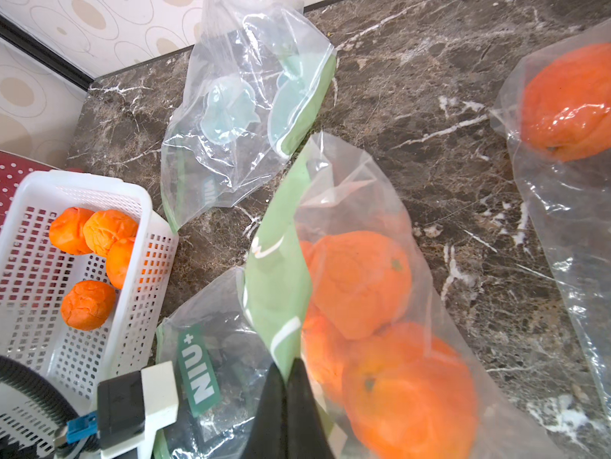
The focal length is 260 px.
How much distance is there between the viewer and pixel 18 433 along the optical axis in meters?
0.302

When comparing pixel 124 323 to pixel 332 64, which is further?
pixel 124 323

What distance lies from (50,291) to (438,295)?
59.3 centimetres

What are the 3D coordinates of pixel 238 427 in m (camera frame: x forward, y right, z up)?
(0.223, -0.060, -0.162)

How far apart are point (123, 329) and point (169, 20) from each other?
20.89 inches

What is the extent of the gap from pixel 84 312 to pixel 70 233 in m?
0.120

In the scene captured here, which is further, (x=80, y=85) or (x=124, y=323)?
(x=80, y=85)

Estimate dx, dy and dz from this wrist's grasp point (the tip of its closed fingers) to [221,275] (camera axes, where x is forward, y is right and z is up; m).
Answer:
(0.250, -0.110, -0.010)

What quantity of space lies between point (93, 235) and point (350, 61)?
421 millimetres

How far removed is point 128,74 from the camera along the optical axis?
55.9cm

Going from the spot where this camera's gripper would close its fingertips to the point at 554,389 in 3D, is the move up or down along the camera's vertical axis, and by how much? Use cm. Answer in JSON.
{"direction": "down", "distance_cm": 6.5}

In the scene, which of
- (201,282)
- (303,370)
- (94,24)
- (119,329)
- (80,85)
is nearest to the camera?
(303,370)

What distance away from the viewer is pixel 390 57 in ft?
1.070

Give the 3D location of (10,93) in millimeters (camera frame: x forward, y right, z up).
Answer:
(537, -680, 291)

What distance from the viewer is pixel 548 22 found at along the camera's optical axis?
10.68 inches

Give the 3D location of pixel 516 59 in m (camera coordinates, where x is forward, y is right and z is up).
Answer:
(0.274, 0.212, 0.160)

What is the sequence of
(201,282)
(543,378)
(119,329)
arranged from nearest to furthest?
(543,378), (119,329), (201,282)

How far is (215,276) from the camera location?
13.92 inches

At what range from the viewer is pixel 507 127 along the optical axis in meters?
0.225

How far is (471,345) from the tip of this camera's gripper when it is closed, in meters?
0.213

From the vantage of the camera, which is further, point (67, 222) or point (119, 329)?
point (67, 222)

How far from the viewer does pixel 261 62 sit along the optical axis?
0.239 meters

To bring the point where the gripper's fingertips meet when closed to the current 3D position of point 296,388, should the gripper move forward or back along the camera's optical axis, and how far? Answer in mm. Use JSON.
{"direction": "back", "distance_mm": 18}

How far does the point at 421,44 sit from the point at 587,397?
0.347 m

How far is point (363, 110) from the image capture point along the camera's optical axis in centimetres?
32.4

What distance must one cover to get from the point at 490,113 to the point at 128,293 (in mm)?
437

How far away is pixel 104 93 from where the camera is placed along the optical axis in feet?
1.916
